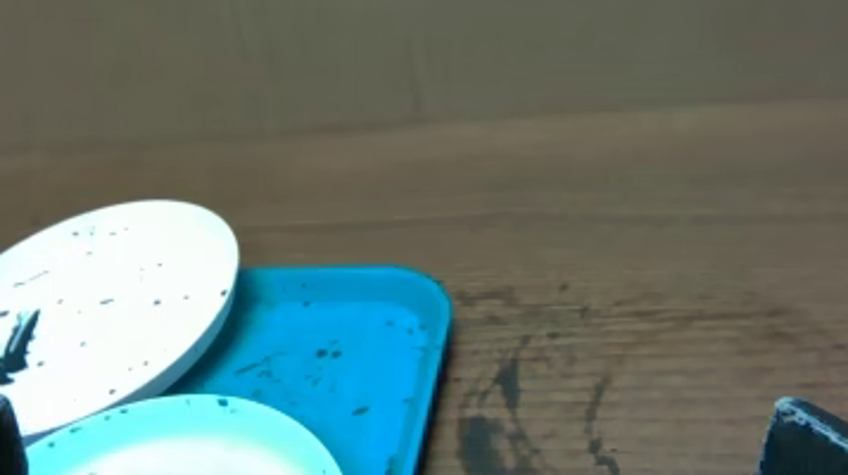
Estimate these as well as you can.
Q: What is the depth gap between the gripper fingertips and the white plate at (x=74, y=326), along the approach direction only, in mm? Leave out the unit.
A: 284
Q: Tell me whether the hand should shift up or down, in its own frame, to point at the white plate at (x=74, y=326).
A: down
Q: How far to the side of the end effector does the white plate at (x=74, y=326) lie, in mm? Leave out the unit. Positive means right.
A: -180
